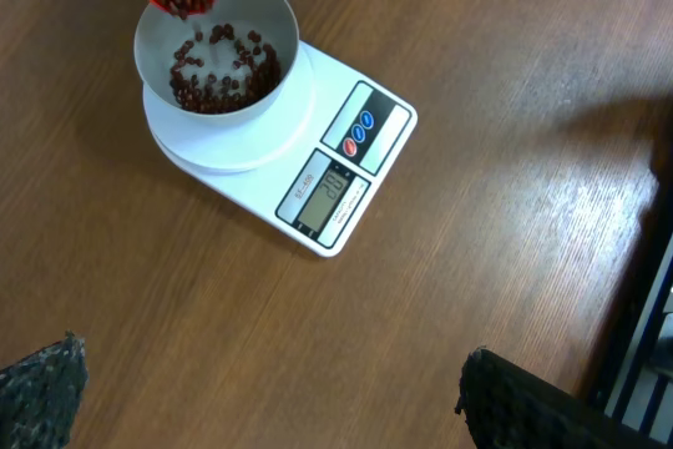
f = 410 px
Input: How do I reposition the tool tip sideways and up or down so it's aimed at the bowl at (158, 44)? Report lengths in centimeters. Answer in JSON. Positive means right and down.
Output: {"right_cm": -9.5, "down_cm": -6.1}
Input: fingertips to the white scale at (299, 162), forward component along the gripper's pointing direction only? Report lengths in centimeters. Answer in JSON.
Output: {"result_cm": 25.6}
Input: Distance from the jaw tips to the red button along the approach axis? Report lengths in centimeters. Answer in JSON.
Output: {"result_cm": 26.8}
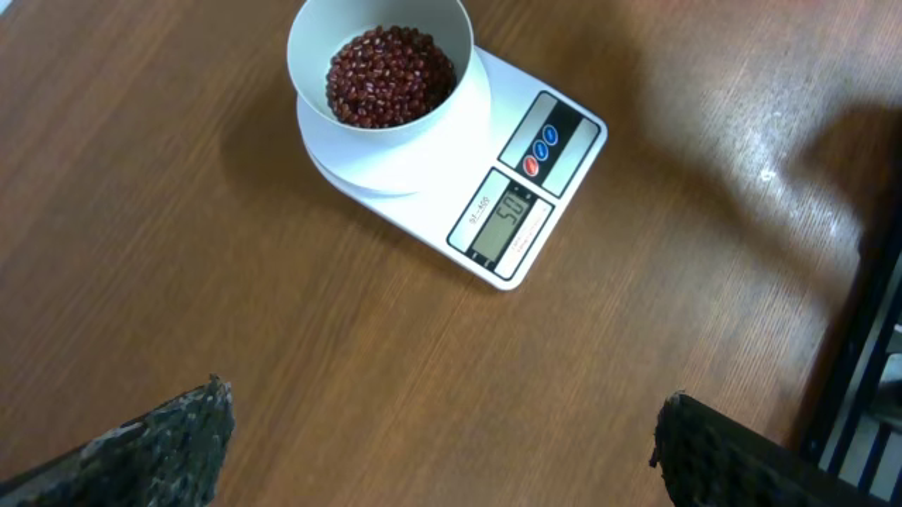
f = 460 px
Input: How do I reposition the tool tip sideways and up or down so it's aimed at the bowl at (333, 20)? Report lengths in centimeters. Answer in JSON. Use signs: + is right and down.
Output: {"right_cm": -8.3, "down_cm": -7.9}
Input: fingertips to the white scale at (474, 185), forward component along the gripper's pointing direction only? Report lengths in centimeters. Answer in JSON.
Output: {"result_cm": 25.5}
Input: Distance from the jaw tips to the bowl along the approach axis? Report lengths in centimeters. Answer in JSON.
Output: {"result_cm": 28.8}
